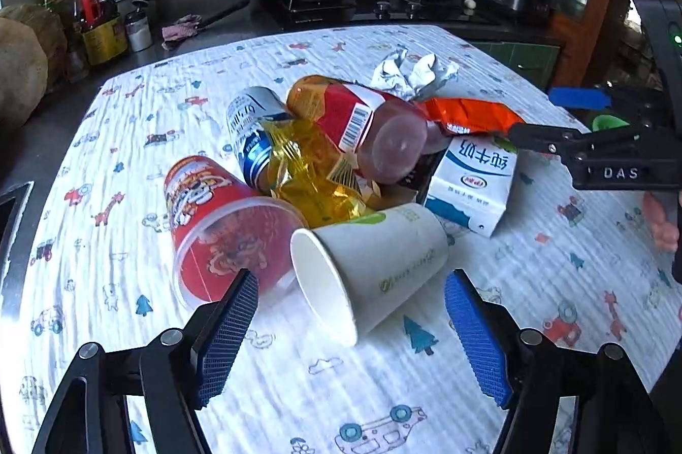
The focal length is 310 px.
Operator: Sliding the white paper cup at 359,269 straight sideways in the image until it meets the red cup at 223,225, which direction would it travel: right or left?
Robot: left
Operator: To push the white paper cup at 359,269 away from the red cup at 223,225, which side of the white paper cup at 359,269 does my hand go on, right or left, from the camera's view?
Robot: left
